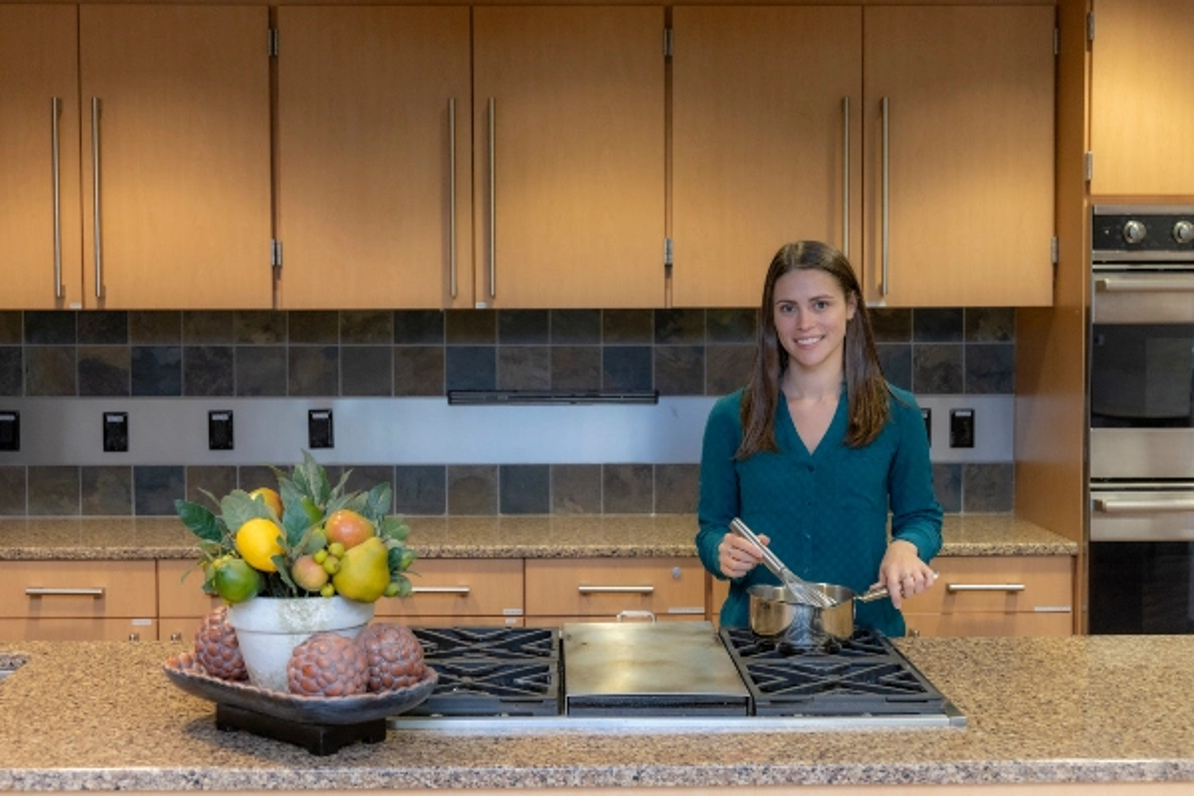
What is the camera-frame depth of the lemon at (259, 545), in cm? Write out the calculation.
Opposite edges: (259, 517), (259, 571)
Real size parallel to the image plane ≈ 6.4 cm
Apparent size = 571 - 517 = 54 px
Focal length ≈ 1440 px
Distance = focal length * real size / apparent size = 1440 * 6.4 / 54 = 170.7 cm
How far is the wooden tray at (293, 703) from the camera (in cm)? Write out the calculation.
Opposite edges: (166, 677), (436, 686)
Real size parallel to the image plane ≈ 31.8 cm
Apparent size = sqrt((436 - 166)^2 + (686 - 677)^2) = 270 px
Distance = focal length * real size / apparent size = 1440 * 31.8 / 270 = 169.6 cm
